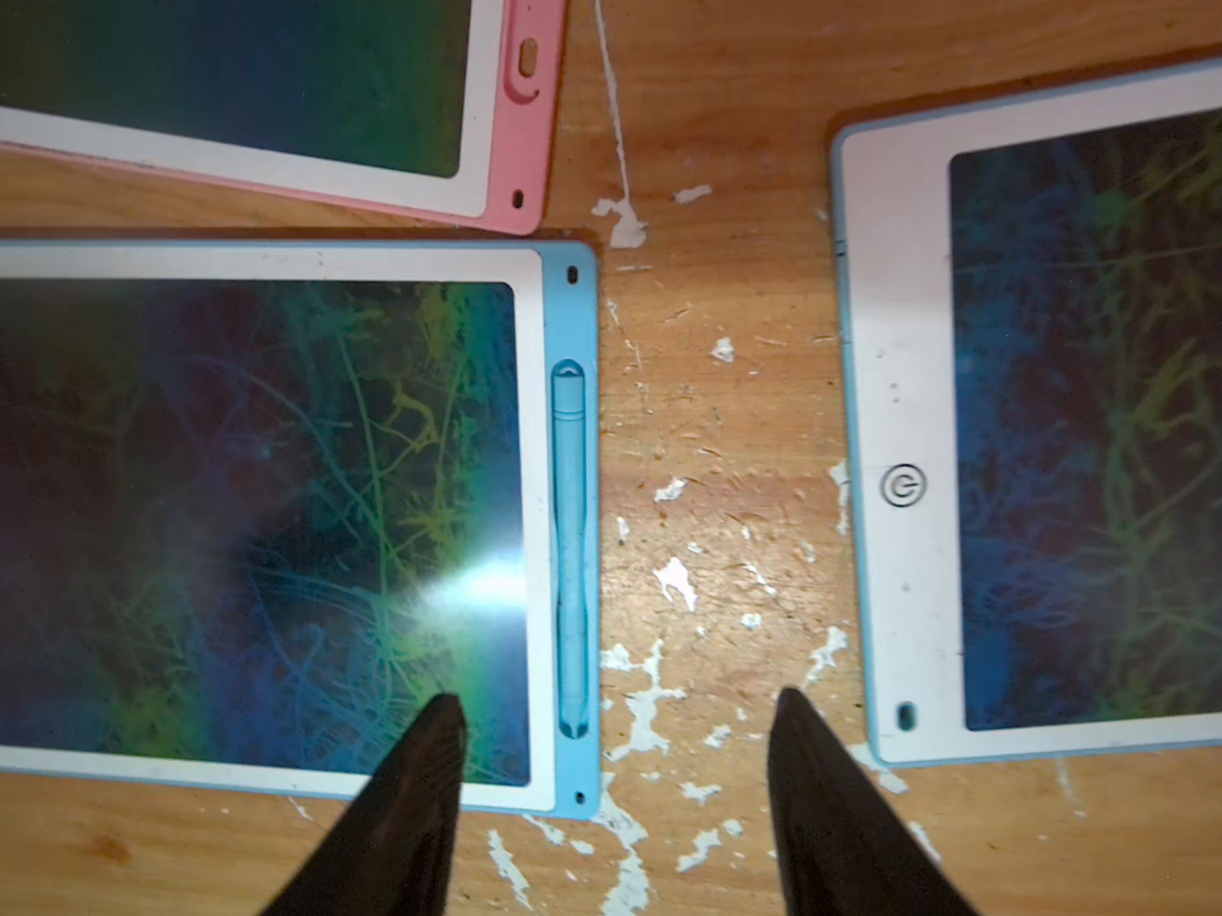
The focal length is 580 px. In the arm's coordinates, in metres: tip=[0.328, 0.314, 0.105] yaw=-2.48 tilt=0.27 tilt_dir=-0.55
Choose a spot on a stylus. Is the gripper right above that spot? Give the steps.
Stylus: at (564, 376)
Where the gripper would land: (655, 503)
Error right in the image ≈ -0.028 m
Error up in the image ≈ 0.038 m
Image right, in the arm's axes = (cos(yaw), sin(yaw)) = (cos(-2.48), sin(-2.48)) = (-0.789, -0.614)
Image up, in the arm's axes = (-sin(yaw), cos(yaw)) = (0.614, -0.789)
Move = error right · image right + error up · image up = -0.028 · (-0.789, -0.614) + 0.038 · (0.614, -0.789) = (0.045, -0.013) m
Target = tip + move = (0.328, 0.314) + (0.045, -0.013) = (0.373, 0.301) m
Length of the move = √(0.045² + (-0.013)²) = 0.047 m
Lined up (within 0.02 m)? 0.047 ≥ 0.02, so no
